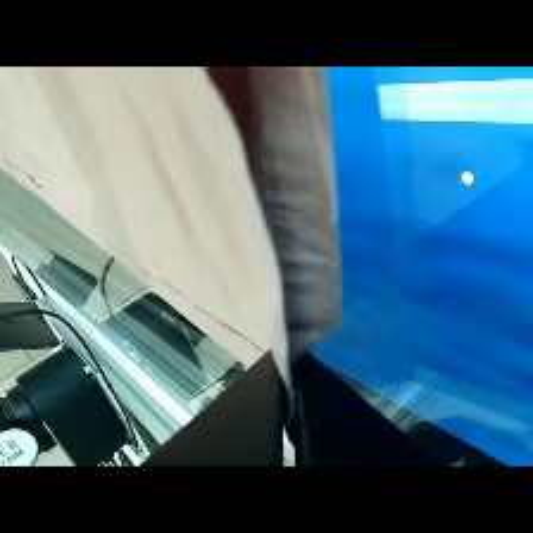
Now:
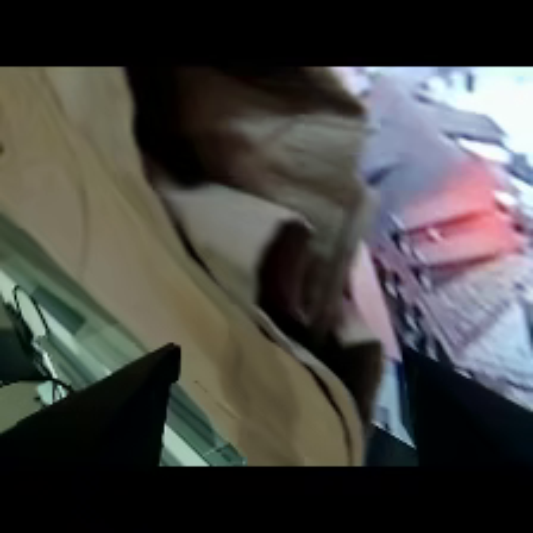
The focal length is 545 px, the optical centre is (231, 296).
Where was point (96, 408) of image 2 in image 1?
on the gripper
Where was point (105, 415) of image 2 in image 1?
on the gripper
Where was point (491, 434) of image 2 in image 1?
on the gripper
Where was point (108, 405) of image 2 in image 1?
on the gripper
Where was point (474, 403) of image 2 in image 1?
on the gripper
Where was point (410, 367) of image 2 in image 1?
on the gripper
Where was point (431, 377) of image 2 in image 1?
on the gripper
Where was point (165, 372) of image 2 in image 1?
on the gripper
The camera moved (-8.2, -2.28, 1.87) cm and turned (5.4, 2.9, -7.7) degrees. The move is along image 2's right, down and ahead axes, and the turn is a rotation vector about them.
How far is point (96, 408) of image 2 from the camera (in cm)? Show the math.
Match in image 1: it moves with the camera, so can't triangulate
Depth by eye: about 12.2 cm
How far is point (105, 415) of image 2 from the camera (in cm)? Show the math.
Match in image 1: it moves with the camera, so can't triangulate
Depth by eye: about 11.8 cm
